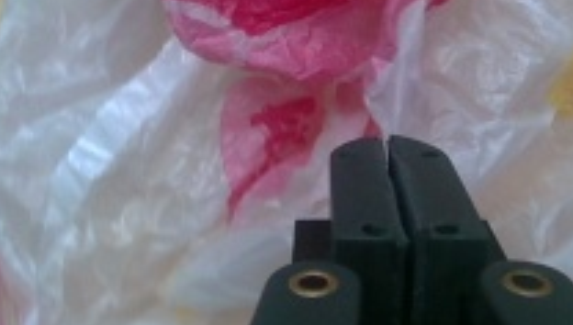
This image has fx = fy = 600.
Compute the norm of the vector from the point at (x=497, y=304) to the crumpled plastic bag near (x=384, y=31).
0.067 m
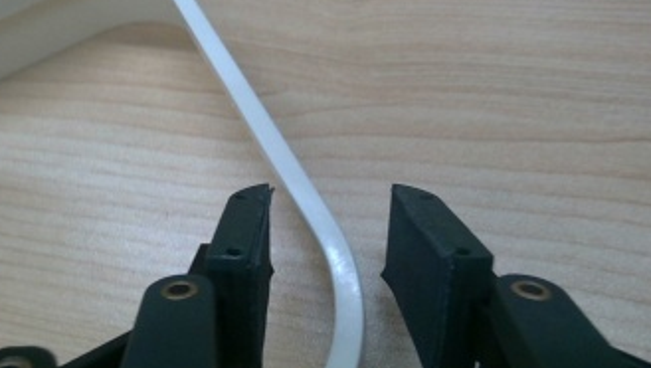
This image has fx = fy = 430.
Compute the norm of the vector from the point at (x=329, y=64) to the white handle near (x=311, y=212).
0.075 m
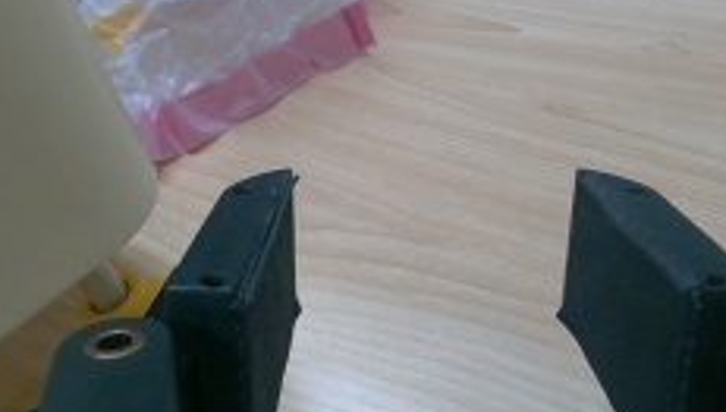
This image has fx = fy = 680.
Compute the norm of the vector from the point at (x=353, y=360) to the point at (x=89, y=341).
0.181 m
